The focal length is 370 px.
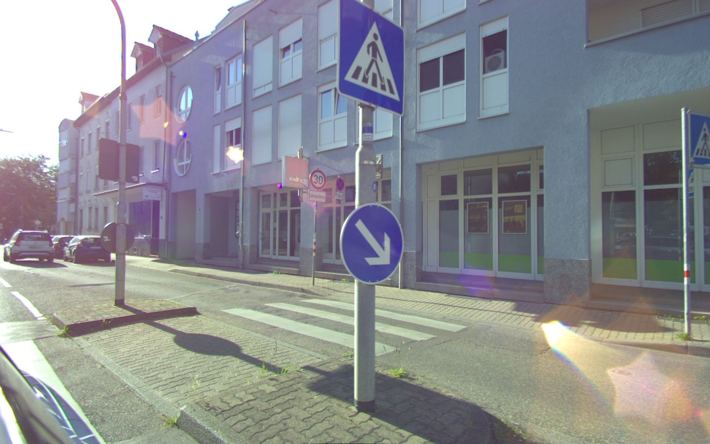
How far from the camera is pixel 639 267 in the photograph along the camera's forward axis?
27.3 ft

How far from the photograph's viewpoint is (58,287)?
18.4m

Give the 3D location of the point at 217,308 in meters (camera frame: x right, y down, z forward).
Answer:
(-4.38, 2.82, 12.27)

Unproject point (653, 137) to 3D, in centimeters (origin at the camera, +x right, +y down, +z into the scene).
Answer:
(645, -173, 784)

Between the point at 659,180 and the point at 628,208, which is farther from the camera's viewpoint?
the point at 659,180

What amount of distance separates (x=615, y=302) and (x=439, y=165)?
16.8ft

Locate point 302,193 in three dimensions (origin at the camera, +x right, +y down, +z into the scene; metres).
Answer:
(-1.61, -0.91, 12.60)

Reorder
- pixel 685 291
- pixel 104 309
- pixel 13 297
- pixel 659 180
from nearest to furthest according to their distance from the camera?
pixel 685 291
pixel 659 180
pixel 104 309
pixel 13 297

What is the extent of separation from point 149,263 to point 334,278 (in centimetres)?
1375

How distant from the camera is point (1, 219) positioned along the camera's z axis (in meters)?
70.4

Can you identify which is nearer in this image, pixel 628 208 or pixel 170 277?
pixel 628 208

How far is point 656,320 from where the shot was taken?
7289 millimetres

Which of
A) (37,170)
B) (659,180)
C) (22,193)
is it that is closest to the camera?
(659,180)

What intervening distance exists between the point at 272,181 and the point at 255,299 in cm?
441

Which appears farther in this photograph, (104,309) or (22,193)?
(22,193)

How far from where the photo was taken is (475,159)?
8.99 m

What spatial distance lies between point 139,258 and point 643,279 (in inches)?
965

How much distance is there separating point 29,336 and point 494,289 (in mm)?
11140

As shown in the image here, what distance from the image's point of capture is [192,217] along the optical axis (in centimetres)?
2184

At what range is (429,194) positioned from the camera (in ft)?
37.8

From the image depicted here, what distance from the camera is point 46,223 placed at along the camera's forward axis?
221 feet

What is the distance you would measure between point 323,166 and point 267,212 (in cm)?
556

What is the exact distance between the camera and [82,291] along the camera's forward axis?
16.7 m
